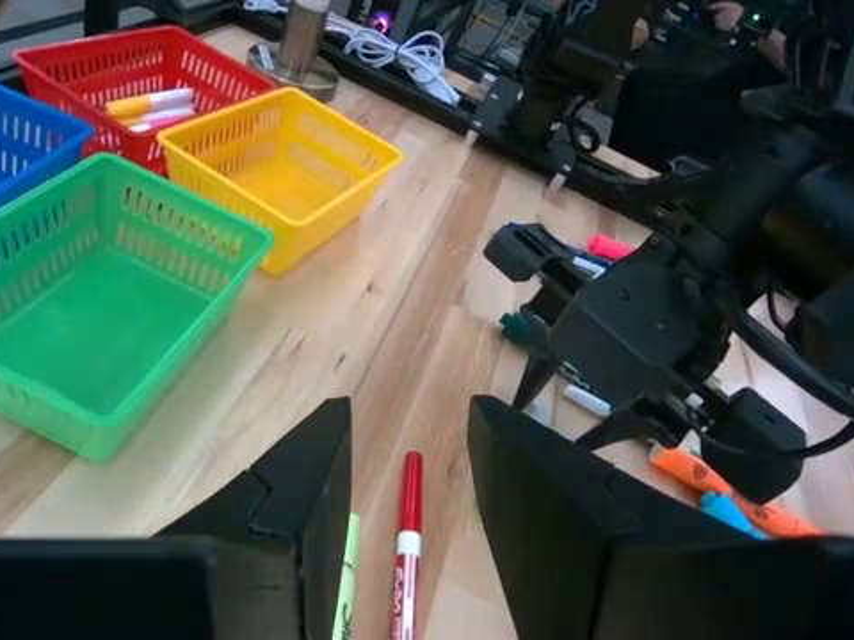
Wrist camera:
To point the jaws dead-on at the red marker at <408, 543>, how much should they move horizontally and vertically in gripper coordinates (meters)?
right by 0.011 meters; down by 0.134 meters

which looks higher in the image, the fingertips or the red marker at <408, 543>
the fingertips

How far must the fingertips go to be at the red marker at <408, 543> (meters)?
0.184 meters

